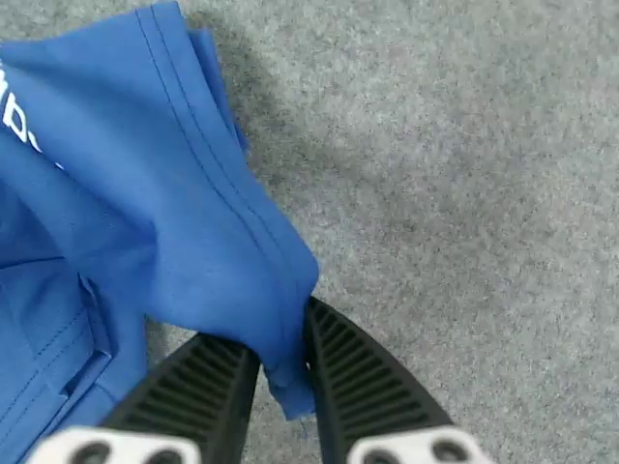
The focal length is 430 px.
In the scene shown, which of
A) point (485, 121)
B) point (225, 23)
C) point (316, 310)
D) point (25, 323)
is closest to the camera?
point (316, 310)

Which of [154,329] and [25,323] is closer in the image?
[25,323]

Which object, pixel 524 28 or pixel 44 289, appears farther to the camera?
pixel 524 28

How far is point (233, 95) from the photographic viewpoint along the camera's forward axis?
0.228 meters

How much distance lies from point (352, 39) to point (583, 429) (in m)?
0.308

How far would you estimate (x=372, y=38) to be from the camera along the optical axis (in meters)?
0.242

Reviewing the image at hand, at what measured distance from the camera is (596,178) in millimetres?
288

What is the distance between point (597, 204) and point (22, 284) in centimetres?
33.1

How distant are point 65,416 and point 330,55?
0.221 m

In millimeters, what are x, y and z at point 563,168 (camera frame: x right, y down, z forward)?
(156, -41, 281)

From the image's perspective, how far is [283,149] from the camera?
237mm

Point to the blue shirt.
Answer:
(146, 173)

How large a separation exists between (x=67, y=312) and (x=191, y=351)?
0.420ft

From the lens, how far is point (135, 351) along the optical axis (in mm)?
211

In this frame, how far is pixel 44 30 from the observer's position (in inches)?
8.04

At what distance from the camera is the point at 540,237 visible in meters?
0.283

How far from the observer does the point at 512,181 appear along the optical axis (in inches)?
10.74

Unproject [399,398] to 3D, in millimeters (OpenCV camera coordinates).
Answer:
(16, 34, 88)
